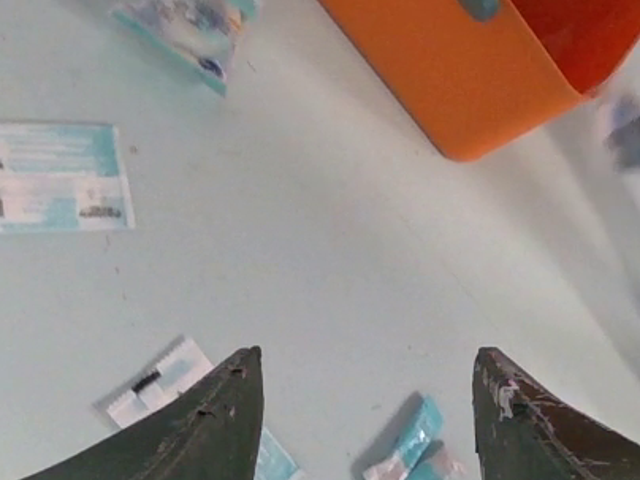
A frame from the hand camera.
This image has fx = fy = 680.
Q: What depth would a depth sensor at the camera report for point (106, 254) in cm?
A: 37.2
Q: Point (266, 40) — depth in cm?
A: 46.9
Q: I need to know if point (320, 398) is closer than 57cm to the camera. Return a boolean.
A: True
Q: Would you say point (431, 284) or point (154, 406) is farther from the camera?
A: point (431, 284)
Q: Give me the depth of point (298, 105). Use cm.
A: 46.6
